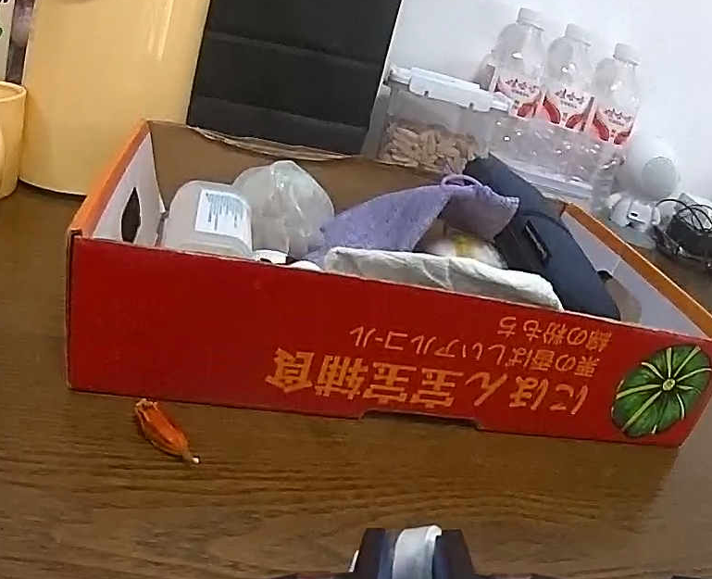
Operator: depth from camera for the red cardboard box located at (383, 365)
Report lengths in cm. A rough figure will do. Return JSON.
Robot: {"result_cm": 30}
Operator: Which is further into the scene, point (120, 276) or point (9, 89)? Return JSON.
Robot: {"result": "point (9, 89)"}
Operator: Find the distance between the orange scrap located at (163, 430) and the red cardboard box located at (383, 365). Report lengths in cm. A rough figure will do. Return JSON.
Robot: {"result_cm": 10}
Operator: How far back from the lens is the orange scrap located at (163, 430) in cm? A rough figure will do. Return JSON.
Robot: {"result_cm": 26}
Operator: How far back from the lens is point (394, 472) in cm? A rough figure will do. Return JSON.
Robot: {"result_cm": 28}
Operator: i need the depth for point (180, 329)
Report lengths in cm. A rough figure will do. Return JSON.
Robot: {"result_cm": 27}
